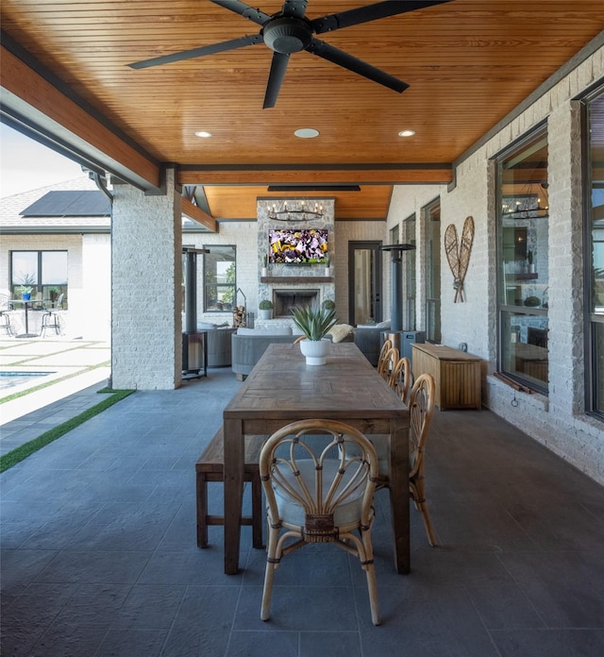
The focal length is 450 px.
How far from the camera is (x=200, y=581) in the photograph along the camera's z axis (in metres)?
1.99

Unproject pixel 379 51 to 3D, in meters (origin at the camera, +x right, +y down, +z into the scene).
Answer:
(0.53, -1.90, 3.12)

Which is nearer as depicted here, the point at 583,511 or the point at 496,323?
the point at 583,511

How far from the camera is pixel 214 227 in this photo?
10.8 metres

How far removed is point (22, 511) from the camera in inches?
104

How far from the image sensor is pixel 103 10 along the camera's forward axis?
2.62 meters

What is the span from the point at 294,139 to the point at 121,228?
2.61m

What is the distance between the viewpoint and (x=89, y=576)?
2.03 meters

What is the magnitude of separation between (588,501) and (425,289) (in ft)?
16.1

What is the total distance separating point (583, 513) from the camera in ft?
8.45

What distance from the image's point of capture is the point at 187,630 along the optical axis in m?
1.70

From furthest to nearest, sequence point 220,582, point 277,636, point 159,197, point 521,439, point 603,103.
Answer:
point 159,197 → point 521,439 → point 603,103 → point 220,582 → point 277,636

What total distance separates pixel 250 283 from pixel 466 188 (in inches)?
256

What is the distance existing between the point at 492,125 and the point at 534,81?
100cm

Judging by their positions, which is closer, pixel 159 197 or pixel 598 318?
pixel 598 318

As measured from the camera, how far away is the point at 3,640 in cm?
165

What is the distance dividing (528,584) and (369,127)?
4.12 m

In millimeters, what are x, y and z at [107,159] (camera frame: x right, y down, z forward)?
(-1964, -1707, 4578)

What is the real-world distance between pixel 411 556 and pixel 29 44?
384 centimetres

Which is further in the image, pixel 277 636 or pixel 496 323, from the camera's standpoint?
pixel 496 323

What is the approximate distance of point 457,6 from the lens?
2.61m

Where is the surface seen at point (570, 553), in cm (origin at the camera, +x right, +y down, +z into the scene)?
(129, 108, 218)

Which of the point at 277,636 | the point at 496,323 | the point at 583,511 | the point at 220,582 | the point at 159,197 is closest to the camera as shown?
the point at 277,636
